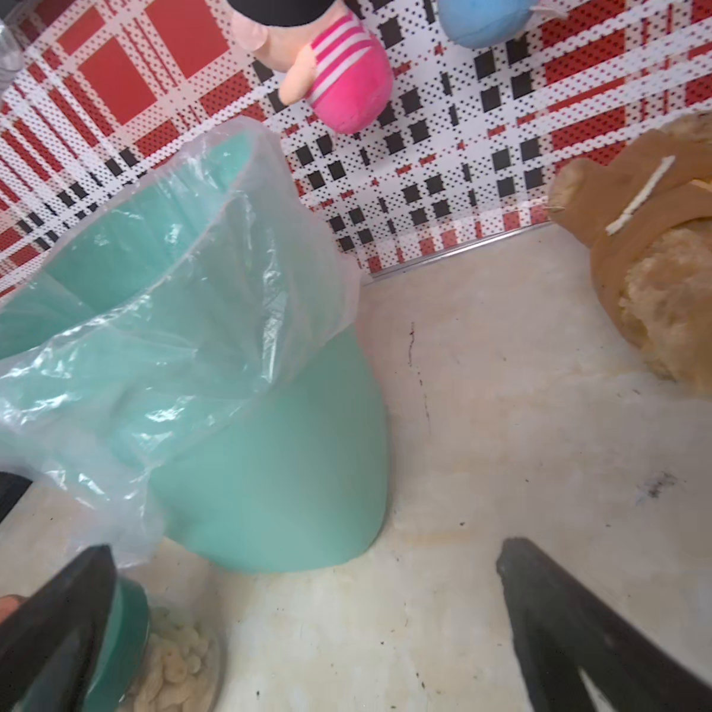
Compute the lateral displacement of the green-lidded jar @ (130, 635) from the center of the fingertips.
A. 0.108 metres left B. 0.108 metres right
Answer:
A
Suppose you drive the end effector forward by 0.16 metres. Would you still come up short of the green-lidded jar @ (130, 635)?
A. Yes B. No
Answer:
B
Along the gripper frame's vertical axis, how far is the green-lidded jar @ (130, 635) from where the gripper points?
A. 0.170 metres up B. 0.170 metres down
Answer:
B
